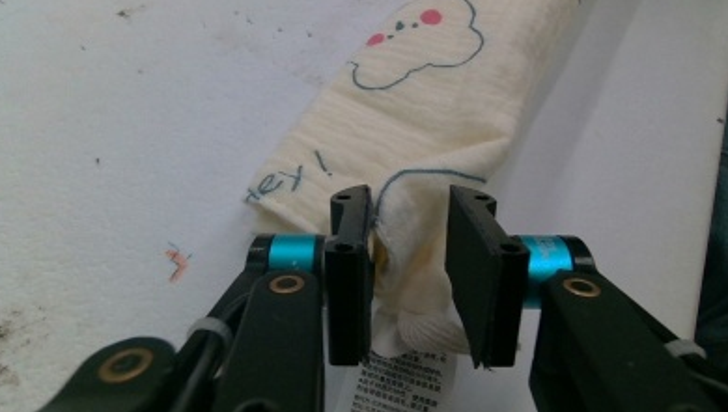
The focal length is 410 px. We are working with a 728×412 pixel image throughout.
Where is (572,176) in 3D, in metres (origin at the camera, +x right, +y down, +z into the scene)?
(0.079, -0.011, 0.152)

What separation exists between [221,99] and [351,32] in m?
0.07

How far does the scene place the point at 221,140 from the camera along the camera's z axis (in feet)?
0.50

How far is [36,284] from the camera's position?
0.391ft

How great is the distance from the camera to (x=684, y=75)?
0.19 m

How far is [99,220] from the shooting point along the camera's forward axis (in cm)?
13.2

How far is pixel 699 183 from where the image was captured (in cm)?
15.4

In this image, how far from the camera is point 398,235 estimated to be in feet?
0.33

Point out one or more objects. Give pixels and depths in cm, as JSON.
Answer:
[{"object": "folded cream cloth", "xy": [422, 118], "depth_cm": 14.1}]

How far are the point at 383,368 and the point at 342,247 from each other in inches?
1.88

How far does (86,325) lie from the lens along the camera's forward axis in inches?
4.47

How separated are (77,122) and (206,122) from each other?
0.05 meters

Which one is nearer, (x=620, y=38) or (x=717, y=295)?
(x=620, y=38)

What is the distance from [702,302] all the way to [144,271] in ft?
1.01

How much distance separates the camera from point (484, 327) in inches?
2.91

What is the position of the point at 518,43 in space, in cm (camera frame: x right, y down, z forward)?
(5.8, -6.1, 14.9)

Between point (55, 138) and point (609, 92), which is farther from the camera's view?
point (609, 92)
